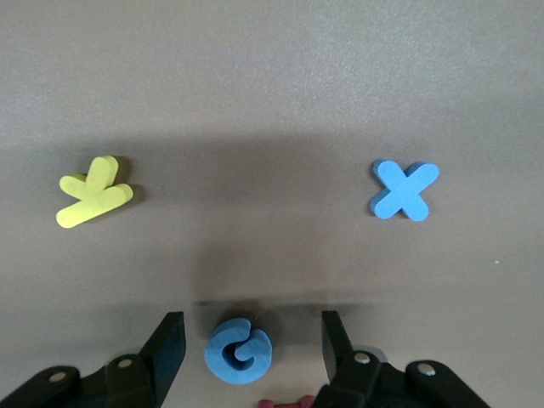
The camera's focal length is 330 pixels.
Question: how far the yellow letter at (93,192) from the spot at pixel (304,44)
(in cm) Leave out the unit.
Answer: 10.5

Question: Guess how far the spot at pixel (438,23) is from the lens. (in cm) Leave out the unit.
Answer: 12.3

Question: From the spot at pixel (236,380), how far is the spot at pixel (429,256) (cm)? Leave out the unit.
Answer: 10.9

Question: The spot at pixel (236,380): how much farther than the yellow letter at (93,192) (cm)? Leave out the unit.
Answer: 2.2

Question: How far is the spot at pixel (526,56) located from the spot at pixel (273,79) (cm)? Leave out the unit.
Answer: 9.7

